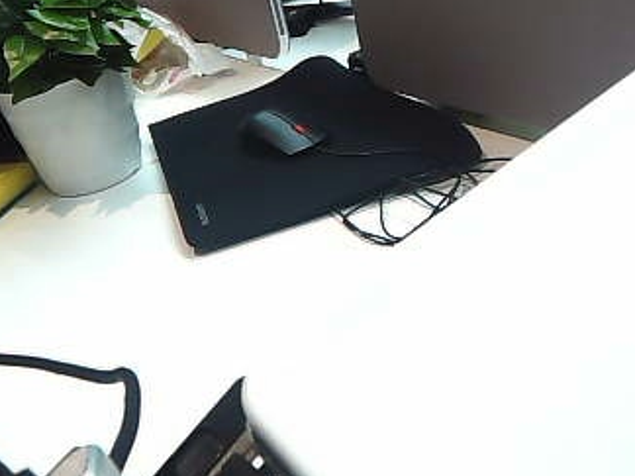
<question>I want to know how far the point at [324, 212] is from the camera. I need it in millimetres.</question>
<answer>About 814 mm.</answer>
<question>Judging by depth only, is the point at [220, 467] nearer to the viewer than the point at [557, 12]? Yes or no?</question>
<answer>Yes.</answer>
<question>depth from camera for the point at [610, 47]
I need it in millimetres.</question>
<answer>About 729 mm.</answer>
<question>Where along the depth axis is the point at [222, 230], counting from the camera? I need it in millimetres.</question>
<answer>About 805 mm.</answer>
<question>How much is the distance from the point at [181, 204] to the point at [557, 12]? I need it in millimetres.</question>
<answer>About 373 mm.</answer>
